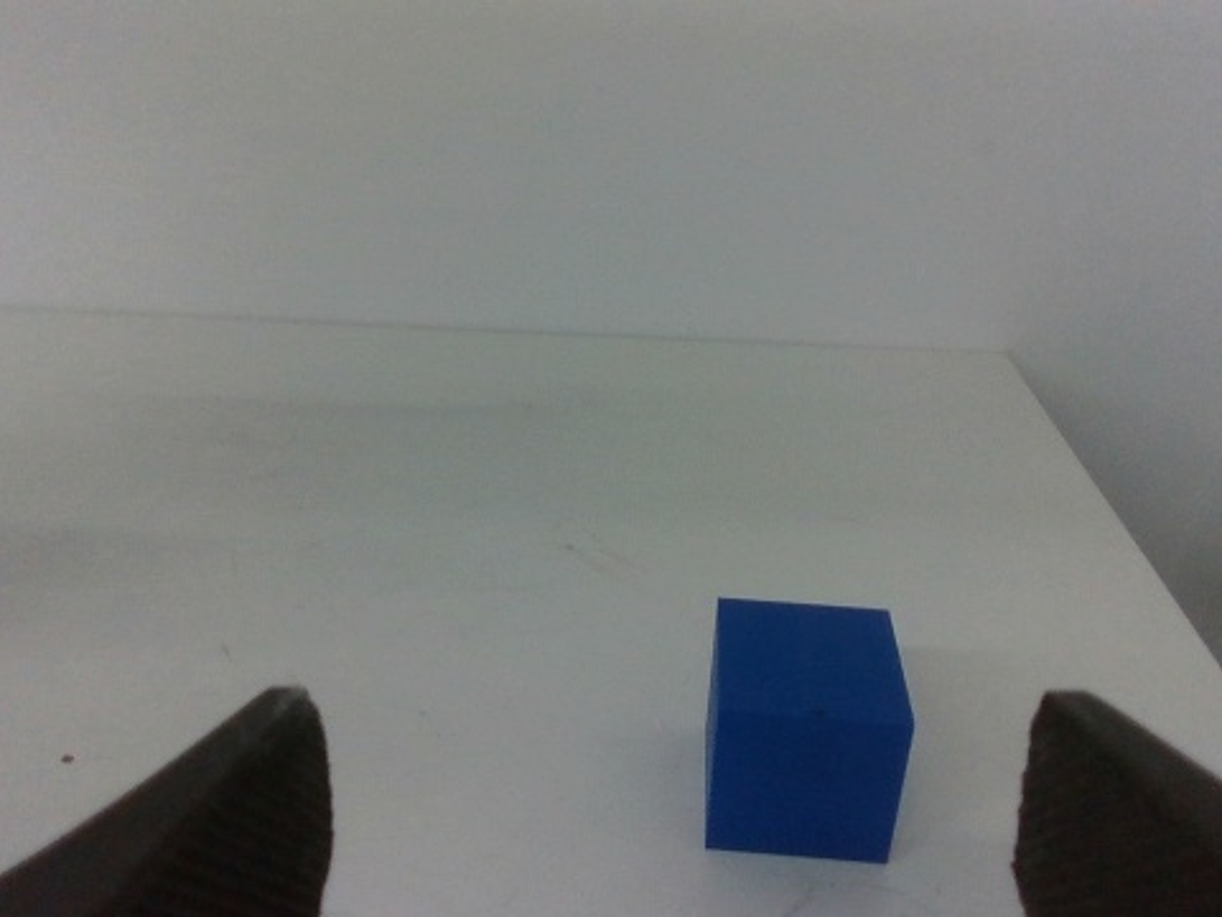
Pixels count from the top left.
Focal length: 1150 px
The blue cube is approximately 0.050 m in width.
